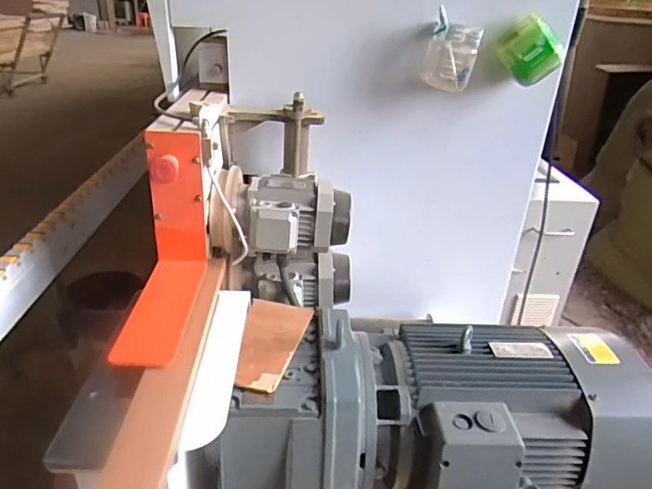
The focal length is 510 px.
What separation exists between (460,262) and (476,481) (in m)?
0.66

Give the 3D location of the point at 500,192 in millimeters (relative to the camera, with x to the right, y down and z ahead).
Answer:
(379, -113, 1116)

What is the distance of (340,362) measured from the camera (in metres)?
0.69

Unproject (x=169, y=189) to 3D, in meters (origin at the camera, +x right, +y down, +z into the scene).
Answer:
(-0.238, -0.082, 0.764)

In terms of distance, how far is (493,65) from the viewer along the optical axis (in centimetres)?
94.7

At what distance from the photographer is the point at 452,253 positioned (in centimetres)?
122.7

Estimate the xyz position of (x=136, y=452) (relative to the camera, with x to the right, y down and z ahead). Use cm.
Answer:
(-18.9, 20.8, 49.7)

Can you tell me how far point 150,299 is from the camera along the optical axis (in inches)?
28.13

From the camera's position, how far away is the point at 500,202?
3.686 ft

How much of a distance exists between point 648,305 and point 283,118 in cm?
231.5

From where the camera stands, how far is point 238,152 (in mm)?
1046

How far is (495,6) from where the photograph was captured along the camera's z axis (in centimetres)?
93.3

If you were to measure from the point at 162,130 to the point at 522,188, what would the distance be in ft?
2.44

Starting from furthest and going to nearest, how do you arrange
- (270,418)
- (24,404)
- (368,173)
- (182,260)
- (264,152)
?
(24,404) → (368,173) → (264,152) → (182,260) → (270,418)

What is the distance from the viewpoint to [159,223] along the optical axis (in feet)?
2.56

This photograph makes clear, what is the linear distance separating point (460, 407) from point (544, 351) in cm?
16.8

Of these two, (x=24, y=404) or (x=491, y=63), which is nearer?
(x=491, y=63)

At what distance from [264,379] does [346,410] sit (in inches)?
4.51

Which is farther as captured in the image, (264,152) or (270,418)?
(264,152)

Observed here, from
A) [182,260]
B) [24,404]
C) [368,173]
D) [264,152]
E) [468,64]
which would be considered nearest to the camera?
[182,260]

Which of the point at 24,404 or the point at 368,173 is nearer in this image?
the point at 368,173

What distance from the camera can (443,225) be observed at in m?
1.20

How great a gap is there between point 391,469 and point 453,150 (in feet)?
2.24
